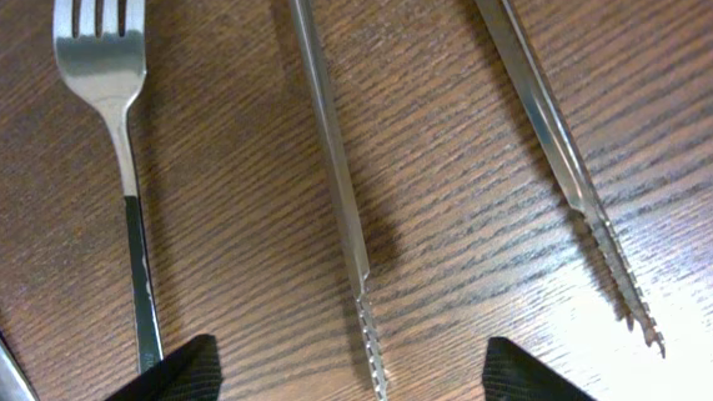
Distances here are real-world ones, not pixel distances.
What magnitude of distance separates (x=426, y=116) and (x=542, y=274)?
0.200 feet

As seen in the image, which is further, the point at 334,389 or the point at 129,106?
the point at 334,389

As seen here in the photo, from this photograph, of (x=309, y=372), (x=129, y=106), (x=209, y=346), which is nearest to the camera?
(x=209, y=346)

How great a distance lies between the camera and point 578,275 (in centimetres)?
12.6

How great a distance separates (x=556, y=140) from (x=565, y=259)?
0.120ft

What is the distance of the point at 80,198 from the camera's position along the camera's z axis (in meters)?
0.132

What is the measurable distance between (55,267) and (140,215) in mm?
43

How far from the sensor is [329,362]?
0.449ft

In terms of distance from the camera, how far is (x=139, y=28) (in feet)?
0.356

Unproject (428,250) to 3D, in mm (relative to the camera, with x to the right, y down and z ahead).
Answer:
(23, 16, 128)

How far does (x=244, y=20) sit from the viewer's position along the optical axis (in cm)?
11.9

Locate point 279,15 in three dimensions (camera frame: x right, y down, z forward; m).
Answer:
(-0.023, -0.054, 0.118)

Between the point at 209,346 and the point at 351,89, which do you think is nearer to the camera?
the point at 209,346

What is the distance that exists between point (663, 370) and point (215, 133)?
161 millimetres

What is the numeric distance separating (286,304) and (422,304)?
4.5 cm

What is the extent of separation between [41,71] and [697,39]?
0.632ft

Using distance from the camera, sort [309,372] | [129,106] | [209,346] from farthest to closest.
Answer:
1. [309,372]
2. [129,106]
3. [209,346]

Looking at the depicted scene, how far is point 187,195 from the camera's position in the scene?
5.09 inches

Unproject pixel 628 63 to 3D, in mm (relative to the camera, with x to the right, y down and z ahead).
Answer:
(76, -38, 114)

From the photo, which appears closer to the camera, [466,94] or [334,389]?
[466,94]

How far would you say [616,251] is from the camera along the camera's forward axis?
124 millimetres

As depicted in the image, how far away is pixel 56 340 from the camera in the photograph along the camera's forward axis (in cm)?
14.2

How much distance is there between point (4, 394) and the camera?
0.487 ft
